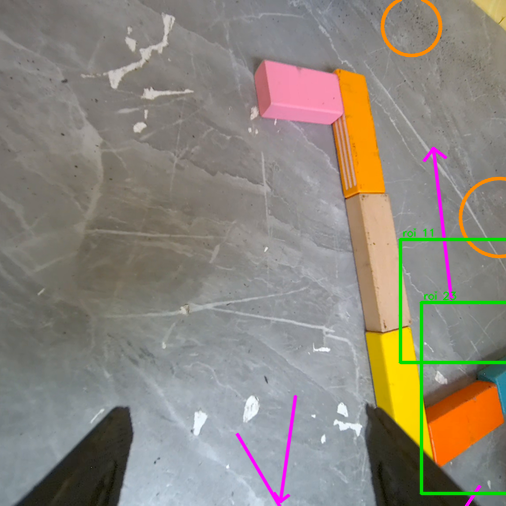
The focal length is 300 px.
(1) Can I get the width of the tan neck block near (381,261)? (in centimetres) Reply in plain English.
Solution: 3.2 cm, roughly.
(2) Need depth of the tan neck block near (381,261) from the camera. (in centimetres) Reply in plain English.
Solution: I'd say 20.2 cm.
